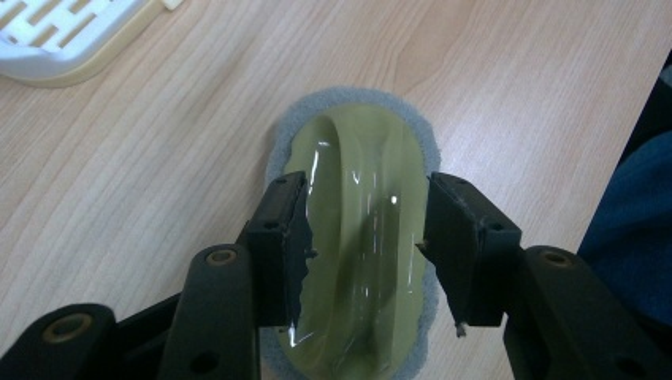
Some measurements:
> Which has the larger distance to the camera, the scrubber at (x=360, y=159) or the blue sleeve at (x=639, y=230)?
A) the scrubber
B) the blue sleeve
B
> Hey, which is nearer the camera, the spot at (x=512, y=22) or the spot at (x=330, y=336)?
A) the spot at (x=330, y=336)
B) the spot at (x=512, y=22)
A
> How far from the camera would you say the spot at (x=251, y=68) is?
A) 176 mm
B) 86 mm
A
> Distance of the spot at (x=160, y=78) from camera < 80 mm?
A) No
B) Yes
A
